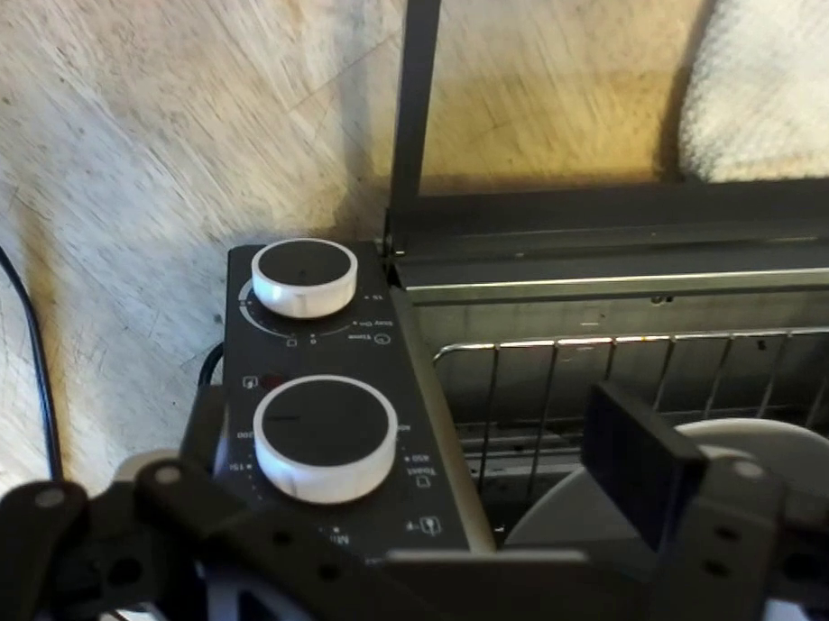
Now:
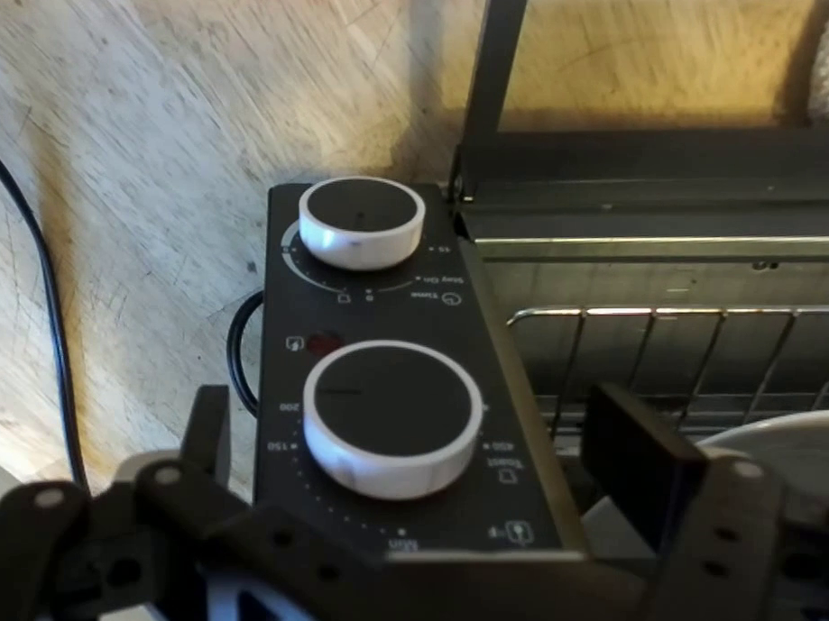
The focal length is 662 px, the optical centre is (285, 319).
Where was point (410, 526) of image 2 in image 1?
[342, 525]
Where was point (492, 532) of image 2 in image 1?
[408, 526]
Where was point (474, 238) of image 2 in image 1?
[405, 286]
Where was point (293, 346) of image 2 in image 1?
[248, 384]
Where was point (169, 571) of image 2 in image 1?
on the gripper
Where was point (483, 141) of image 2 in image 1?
[407, 203]
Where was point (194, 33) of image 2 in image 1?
[159, 122]
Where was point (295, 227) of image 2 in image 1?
[249, 284]
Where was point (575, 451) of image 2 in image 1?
[511, 470]
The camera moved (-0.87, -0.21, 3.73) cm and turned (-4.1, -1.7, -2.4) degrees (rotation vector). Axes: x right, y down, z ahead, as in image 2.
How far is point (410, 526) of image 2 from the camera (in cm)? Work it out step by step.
In image 1: (342, 525)
Lens distortion: small
Corrected for the turn = (342, 525) rotated by (4.1, 1.7, 2.4) degrees = (353, 477)
Shift in x = 353 − 410 = -57 px
Pixels from centre = 353 − 285 = 68 px
Depth = (focal length × move right − pixels from centre × move ahead) / shift = (662 × (-0.87) − 68 × 3.73) / (-57) = (-575.94 − 253.64) / (-57) = -829.58 / (-57) = 14.6 cm
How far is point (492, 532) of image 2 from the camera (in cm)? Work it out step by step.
In image 1: (408, 526)
Lens distortion: small
Corrected for the turn = (408, 526) rotated by (4.1, 1.7, 2.4) degrees = (418, 481)
Shift in x = 418 − 492 = -74 px
Pixels from centre = 418 − 285 = 133 px
Depth = (focal length × move right − pixels from centre × move ahead) / shift = (662 × (-0.87) − 133 × 3.73) / (-74) = (-575.94 − 496.09) / (-74) = -1072.03 / (-74) = 14.5 cm
